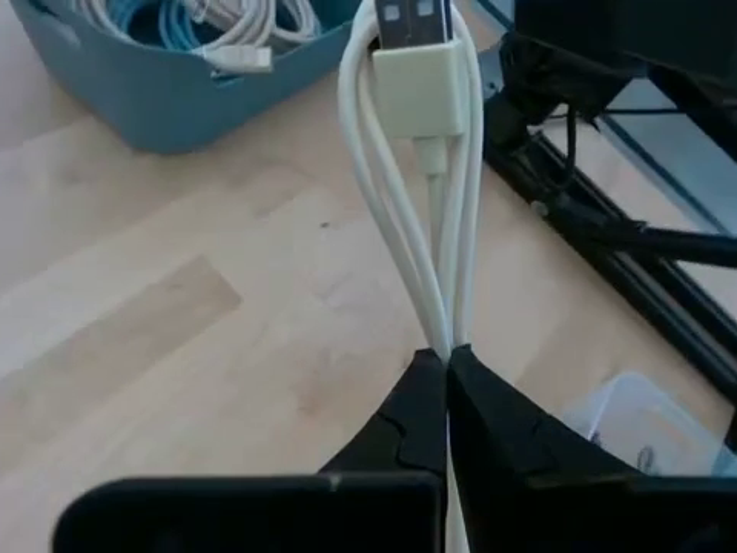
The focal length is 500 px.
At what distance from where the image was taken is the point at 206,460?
0.31 m

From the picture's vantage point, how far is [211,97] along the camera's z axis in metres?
0.35

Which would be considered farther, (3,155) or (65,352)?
(3,155)

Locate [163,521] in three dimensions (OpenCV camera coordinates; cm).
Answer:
(-1.5, 1.8, 3.7)

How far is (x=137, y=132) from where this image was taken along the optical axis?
1.205 ft

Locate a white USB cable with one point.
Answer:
(421, 185)

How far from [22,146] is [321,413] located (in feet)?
0.94

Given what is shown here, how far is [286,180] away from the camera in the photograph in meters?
0.42

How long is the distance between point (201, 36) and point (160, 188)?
14.1 centimetres

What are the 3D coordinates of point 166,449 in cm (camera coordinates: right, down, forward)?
(-12.2, 10.5, 30.6)

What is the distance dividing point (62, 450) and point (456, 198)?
294 mm

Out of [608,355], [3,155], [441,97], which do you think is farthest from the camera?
[608,355]

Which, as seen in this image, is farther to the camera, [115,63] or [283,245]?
[283,245]

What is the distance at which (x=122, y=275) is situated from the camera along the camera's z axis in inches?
13.62

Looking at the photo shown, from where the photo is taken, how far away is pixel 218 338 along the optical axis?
346mm

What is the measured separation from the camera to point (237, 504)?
0.04m

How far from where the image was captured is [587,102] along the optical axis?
44.8 cm

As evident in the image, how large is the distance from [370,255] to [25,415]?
0.830ft
